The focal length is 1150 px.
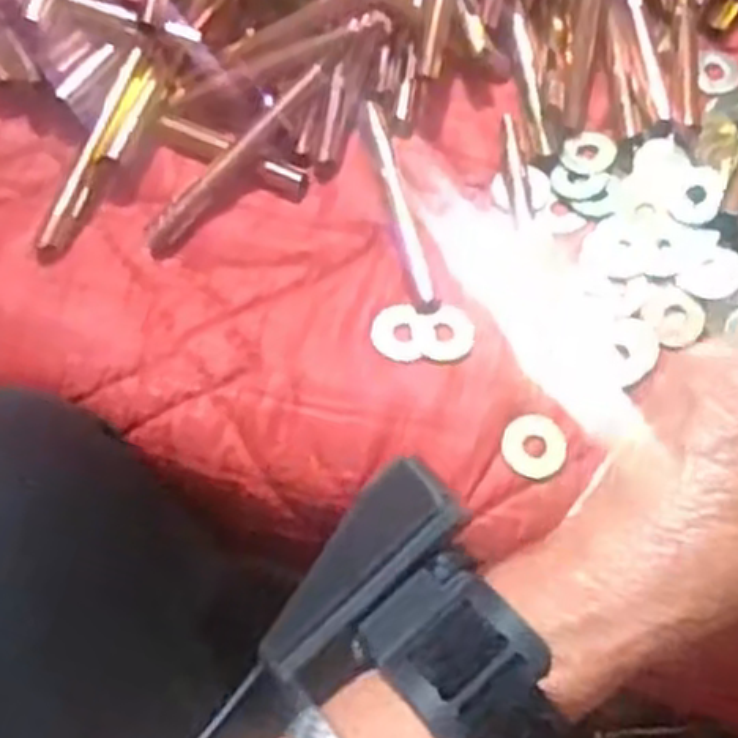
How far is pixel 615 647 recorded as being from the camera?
0.30 m

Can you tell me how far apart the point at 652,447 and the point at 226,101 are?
224 millimetres

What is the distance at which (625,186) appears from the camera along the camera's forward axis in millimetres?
429

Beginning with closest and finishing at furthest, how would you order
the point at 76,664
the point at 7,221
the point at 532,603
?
the point at 532,603 < the point at 76,664 < the point at 7,221

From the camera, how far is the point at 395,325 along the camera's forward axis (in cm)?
40.9

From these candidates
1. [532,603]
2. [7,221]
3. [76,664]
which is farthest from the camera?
[7,221]

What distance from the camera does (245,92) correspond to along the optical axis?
446mm

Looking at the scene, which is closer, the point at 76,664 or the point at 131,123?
the point at 76,664

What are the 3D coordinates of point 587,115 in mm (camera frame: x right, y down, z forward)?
(87, -101, 448)

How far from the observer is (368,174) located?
0.44 metres

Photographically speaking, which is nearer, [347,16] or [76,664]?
[76,664]

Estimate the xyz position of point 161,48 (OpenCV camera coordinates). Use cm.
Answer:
(-8.0, -12.5, 44.5)

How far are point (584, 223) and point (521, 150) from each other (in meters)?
0.04

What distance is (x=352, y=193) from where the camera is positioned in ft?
1.43

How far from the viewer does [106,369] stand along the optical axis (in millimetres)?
407

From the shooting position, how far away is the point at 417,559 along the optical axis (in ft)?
1.09

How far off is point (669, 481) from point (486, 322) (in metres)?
0.12

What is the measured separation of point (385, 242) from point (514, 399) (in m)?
0.08

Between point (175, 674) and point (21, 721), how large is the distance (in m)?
0.05

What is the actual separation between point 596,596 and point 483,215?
17.6 centimetres

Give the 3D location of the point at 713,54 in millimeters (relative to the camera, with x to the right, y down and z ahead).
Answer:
(142, -130, 459)

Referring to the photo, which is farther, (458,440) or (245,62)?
(245,62)

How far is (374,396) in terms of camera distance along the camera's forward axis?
0.40 m
